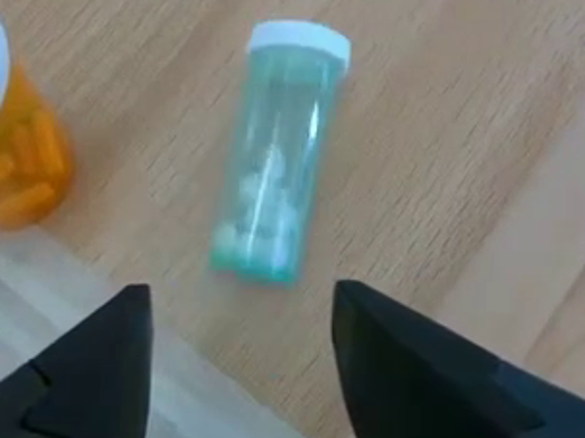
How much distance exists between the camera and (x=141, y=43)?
0.596 feet

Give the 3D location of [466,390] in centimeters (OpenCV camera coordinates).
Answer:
(1.8, 1.8, 7.1)

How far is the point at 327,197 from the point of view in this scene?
6.88 inches

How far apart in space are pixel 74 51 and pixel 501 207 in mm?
129

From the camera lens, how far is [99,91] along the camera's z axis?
177 mm

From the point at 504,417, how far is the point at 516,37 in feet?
0.484

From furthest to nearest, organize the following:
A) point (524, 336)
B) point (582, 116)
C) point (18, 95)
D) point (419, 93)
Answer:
1. point (582, 116)
2. point (524, 336)
3. point (419, 93)
4. point (18, 95)

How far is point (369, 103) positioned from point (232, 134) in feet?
0.129

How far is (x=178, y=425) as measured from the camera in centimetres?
15.9

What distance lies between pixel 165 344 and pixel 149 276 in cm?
1.9

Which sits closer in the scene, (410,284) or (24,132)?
(24,132)

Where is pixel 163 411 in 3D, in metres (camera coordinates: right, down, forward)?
(-0.034, 0.050, 0.159)

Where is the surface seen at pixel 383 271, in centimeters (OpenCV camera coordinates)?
(2.3, 1.4, 17.1)

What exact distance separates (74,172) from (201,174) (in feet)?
0.121

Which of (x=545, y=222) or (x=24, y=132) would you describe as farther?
(x=545, y=222)

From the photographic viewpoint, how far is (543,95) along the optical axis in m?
0.185

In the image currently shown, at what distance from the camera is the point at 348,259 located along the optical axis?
171mm

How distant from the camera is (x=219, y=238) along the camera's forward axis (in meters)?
0.168

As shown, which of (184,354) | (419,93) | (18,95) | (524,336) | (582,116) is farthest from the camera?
(582,116)

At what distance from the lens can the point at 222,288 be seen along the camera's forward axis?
167mm

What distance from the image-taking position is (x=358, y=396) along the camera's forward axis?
9.7cm

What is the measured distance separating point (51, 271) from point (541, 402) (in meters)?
0.132

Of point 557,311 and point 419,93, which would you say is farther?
point 557,311
